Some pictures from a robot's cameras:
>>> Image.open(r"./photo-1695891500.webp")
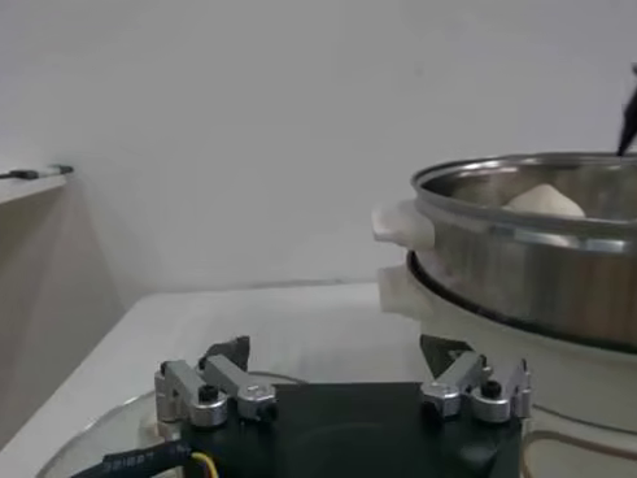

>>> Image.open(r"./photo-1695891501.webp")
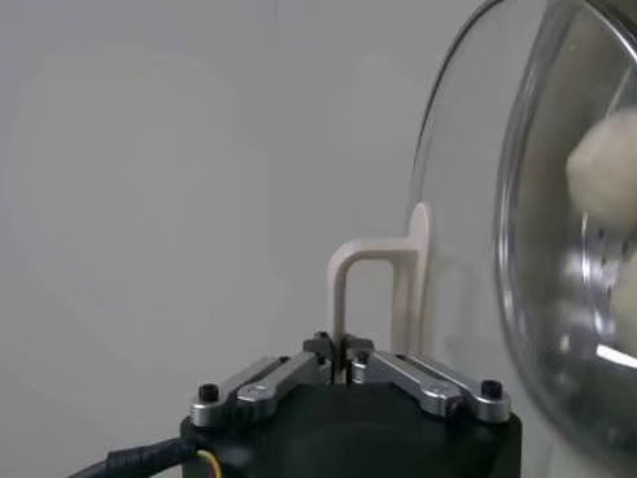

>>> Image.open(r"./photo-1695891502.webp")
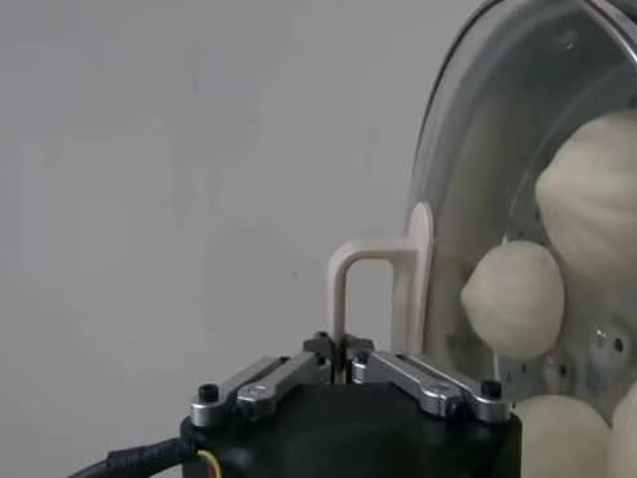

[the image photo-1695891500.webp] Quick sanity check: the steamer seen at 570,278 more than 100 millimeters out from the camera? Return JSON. {"answer": true}
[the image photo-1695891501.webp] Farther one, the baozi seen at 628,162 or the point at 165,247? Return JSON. {"answer": "point at 165,247"}
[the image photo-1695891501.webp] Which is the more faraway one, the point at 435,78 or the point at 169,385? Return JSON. {"answer": "point at 169,385"}
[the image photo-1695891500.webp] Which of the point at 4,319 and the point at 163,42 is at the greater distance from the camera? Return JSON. {"answer": "point at 4,319"}
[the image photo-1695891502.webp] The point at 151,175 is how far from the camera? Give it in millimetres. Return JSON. {"answer_mm": 539}
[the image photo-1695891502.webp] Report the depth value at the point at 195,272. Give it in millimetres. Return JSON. {"answer_mm": 560}
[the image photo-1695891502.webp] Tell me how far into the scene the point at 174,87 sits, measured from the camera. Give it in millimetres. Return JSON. {"answer_mm": 519}
